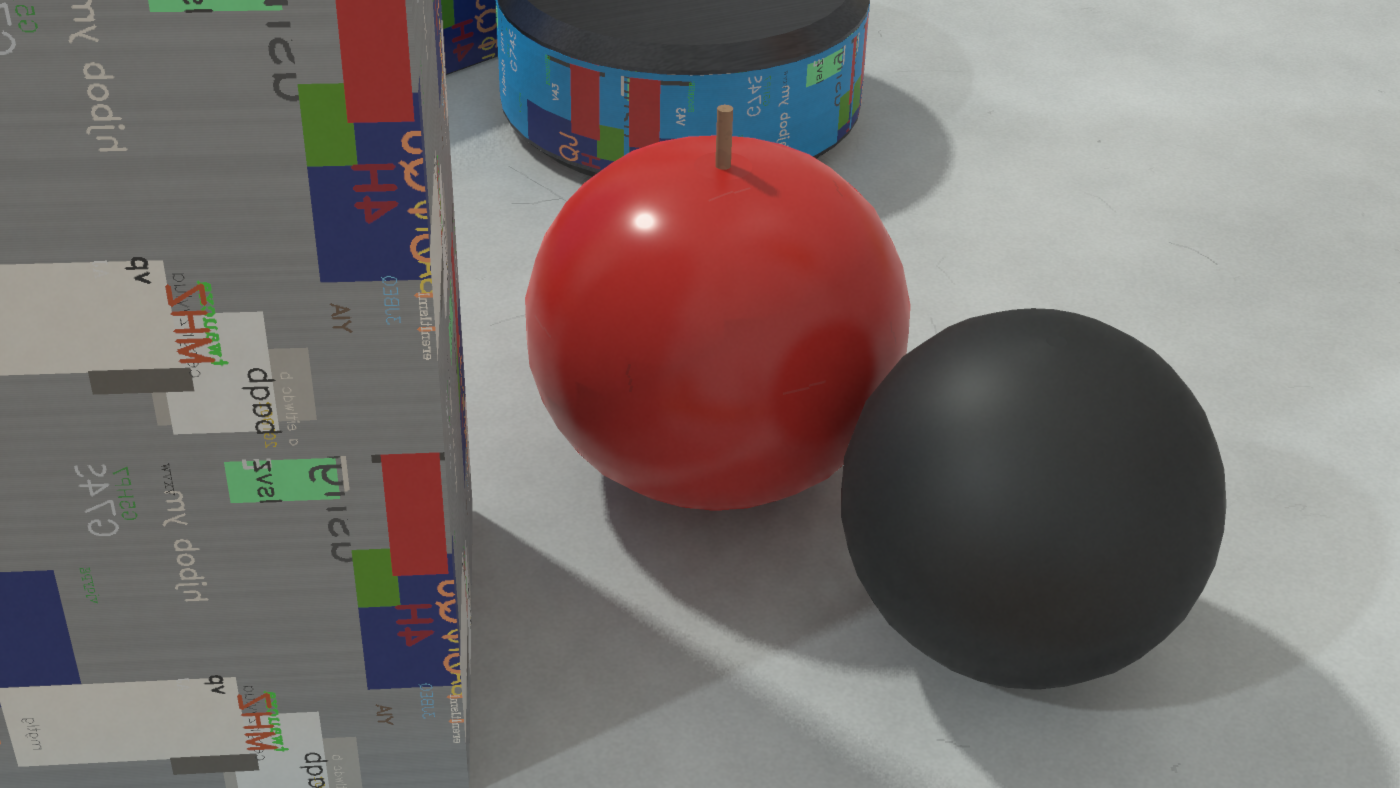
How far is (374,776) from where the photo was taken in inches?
10.14

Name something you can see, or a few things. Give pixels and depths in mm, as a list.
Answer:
- ball (1033,498): 246 mm

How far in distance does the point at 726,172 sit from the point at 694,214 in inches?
0.45

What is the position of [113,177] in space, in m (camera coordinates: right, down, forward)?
(-0.064, -0.024, 0.199)

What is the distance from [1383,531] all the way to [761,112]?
0.507 ft

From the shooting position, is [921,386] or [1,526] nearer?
[1,526]

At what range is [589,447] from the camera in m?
0.29

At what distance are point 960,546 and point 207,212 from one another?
0.361 ft

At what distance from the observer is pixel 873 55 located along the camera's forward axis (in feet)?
1.51

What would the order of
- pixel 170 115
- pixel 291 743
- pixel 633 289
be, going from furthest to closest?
pixel 633 289 → pixel 291 743 → pixel 170 115

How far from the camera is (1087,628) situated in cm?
25.2

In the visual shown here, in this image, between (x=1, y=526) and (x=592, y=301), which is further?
(x=592, y=301)

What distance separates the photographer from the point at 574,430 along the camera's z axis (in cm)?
29.5

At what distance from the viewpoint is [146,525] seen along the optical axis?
22.7 centimetres

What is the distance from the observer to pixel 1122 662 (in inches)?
10.31

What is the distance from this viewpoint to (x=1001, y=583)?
0.25m

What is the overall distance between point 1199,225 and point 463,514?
0.20 m

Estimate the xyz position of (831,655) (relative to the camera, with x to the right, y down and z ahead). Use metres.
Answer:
(0.021, 0.041, 0.286)
